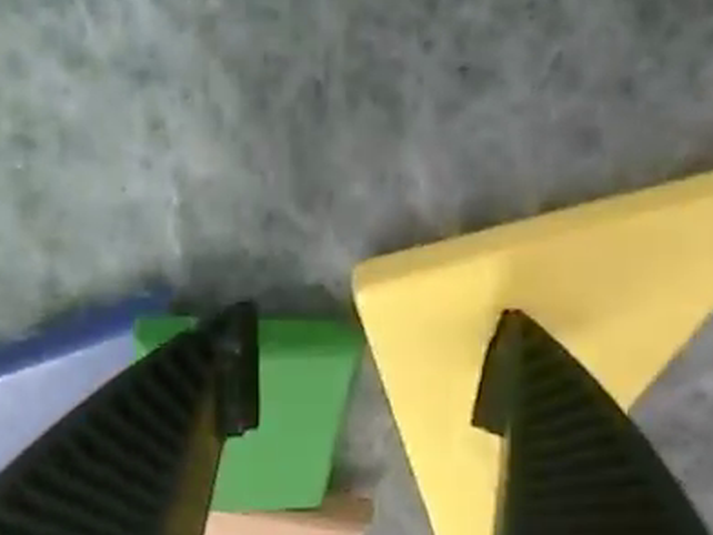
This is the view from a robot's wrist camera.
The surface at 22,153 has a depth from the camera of 126 mm.
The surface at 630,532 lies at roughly 87 mm from the camera.
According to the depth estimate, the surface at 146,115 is 124 mm from the camera.
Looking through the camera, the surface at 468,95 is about 122 mm away.
